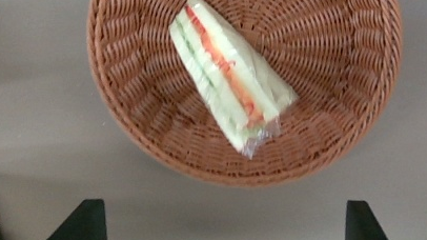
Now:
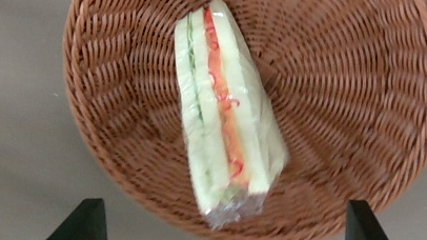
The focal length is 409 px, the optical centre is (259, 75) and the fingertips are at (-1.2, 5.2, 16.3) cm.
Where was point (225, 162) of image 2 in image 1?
[240, 107]
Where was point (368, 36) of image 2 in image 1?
out of view
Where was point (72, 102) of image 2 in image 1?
[116, 118]
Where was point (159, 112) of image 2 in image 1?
[185, 103]
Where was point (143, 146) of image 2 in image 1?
[184, 134]
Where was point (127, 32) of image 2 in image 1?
[137, 50]
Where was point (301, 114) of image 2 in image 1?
[293, 58]
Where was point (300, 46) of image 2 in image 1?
[268, 6]
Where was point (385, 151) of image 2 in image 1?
[368, 60]
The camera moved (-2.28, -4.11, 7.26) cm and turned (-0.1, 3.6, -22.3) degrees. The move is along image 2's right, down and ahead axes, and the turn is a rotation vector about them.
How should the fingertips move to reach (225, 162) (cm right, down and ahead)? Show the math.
In image 1: (240, 107)
Lens distortion: small
Corrected for the turn = (240, 107) rotated by (0.1, -3.6, 22.3) degrees = (204, 92)
Disparity in y = 92 - 162 = -70 px
Pixels from centre = 92 - 75 = 17 px
Depth = (focal length * move down - pixels from centre * move ahead) / disparity = (409 * (-4.11) - 17 * 7.26) / (-70) = (-1680.99 - 123.42) / (-70) = -1804.41 / (-70) = 25.8 cm
Right of the camera = (x - centre x) * depth / focal length = (225 - 259) * 25.8 / 409 = -2.1 cm
Down from the camera = (y - centre y) * depth / focal length = (162 - 75) * 25.8 / 409 = 5.5 cm
From the fingertips = (right, down, depth) - fingertips = (-2.1, 5.5, 25.8) - (-1.2, 5.2, 16.3) = (-0.9, 0.3, 9.5) cm
Would closing now pinch that exact spot? no
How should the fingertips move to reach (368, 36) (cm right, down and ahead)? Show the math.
In image 1: out of view, so can't triangulate
Estimated depth ≈ 32.8 cm
Right of the camera = (x - centre x) * depth / focal length = (368 - 259) * 32.8 / 409 = 8.7 cm
Down from the camera = (y - centre y) * depth / focal length = (36 - 75) * 32.8 / 409 = -3.1 cm
From the fingertips = (right, down, depth) - fingertips = (8.7, -3.1, 32.8) - (-1.2, 5.2, 16.3) = (9.9, -8.3, 16.5) cm
Would closing now pinch that exact spot? no
